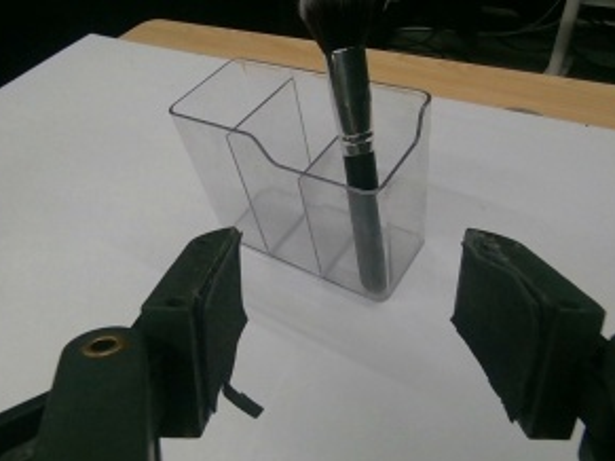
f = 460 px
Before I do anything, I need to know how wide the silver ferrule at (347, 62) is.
0.016 m
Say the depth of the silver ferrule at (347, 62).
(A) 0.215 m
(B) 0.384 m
A
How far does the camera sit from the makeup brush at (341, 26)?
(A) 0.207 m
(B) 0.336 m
A
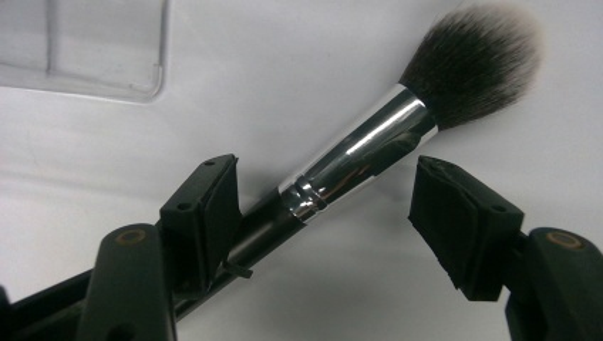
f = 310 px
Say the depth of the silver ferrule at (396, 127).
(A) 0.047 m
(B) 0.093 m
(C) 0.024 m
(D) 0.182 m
B
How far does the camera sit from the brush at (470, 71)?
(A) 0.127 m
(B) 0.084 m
B
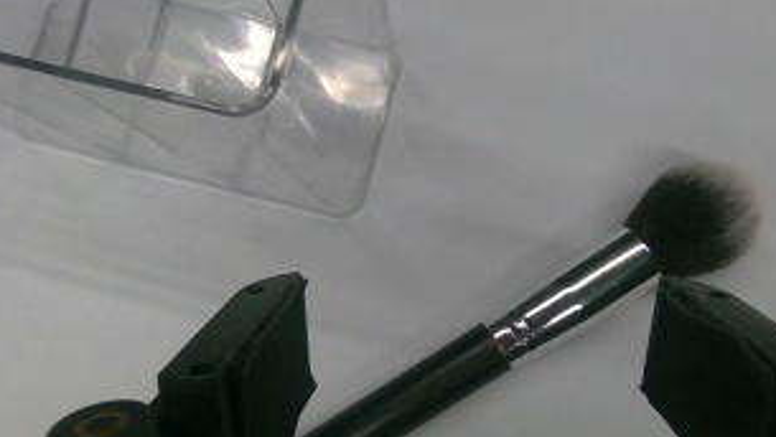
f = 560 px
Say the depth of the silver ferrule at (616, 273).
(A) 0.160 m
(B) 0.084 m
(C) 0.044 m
A
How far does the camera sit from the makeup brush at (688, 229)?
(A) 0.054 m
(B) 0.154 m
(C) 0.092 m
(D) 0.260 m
B
